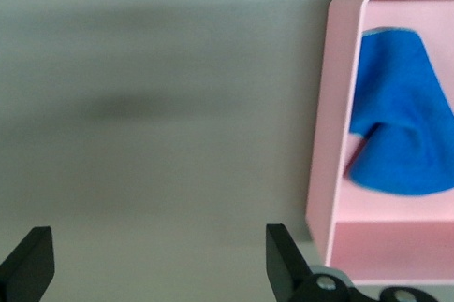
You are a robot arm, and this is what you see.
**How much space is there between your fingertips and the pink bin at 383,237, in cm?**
42.9 cm

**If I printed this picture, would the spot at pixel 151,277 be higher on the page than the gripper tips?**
no

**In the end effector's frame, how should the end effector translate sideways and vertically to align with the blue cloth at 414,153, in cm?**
right: 27.5 cm, down: 3.2 cm

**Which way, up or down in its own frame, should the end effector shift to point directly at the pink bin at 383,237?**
down

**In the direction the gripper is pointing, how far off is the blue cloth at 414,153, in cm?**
24.1 cm

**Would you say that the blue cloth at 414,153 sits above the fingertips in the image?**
yes

